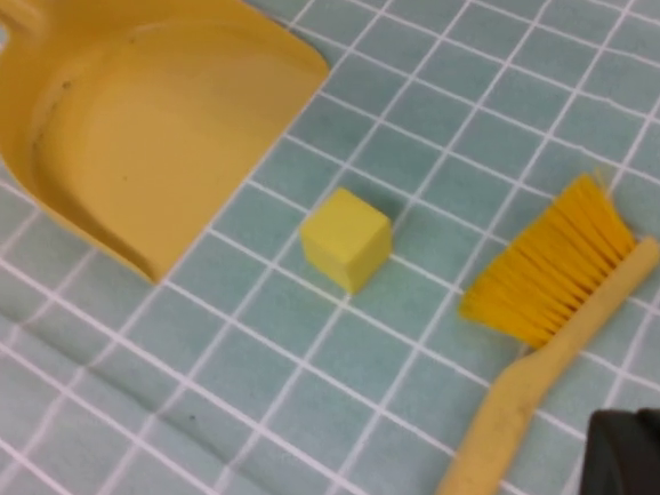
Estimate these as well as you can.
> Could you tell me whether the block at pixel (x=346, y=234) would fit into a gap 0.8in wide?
No
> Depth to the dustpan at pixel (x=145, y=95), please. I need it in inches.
17.3
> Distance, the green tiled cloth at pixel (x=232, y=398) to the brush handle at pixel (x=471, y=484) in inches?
5.0
